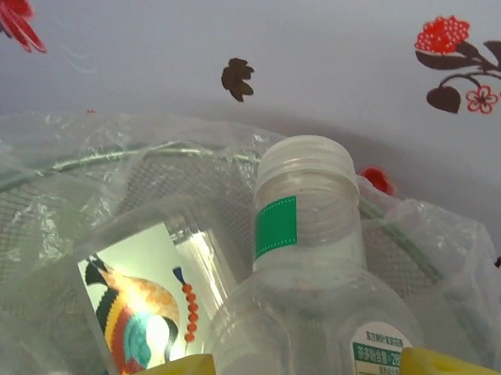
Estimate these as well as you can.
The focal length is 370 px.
Q: Along the approach direction, how far is the white-capped bottle at x=310, y=335 past the fingertips?
A: 1.0 cm
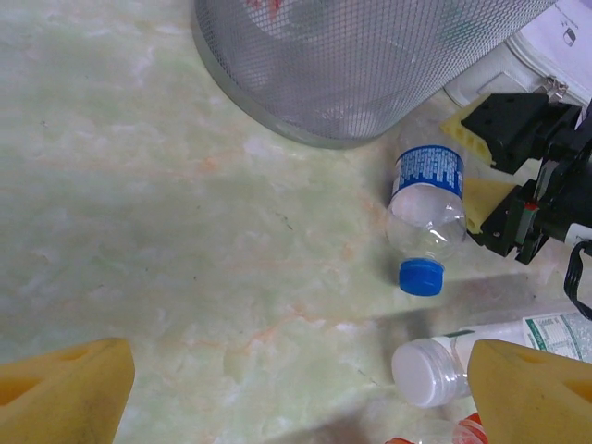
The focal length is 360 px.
Q: Along the approach direction, how far is the blue cap past the fingertips?
A: 14.1 cm
